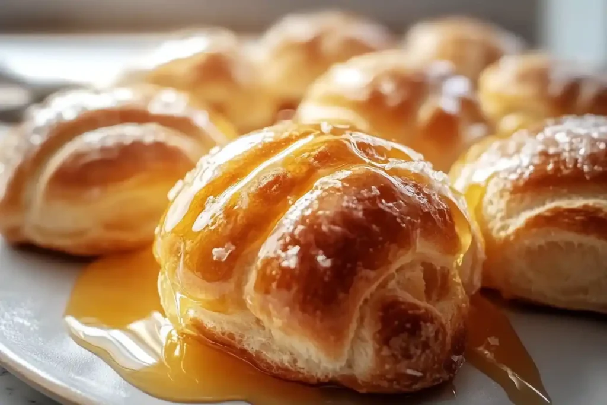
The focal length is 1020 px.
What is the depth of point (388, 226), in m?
0.251
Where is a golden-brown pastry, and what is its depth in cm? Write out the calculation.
Location: (322, 258)
Edges: (167, 215), (465, 300)
Apparent span = √((465 − 167)² + (300 − 215)²) = 310 px
Actual span ≈ 7.8 cm
Depth = focal length × actual span / apparent span = 1020 × 7.8 / 310 = 25.7 cm
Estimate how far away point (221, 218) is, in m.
0.260
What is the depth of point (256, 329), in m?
0.257
